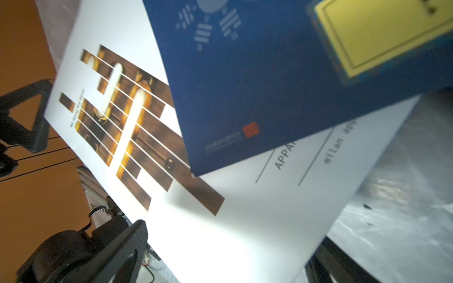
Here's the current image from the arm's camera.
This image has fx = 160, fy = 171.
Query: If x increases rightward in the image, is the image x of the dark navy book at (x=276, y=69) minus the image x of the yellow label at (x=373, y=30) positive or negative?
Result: negative
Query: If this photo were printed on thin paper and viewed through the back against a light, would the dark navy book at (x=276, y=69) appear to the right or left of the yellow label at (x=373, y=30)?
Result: right
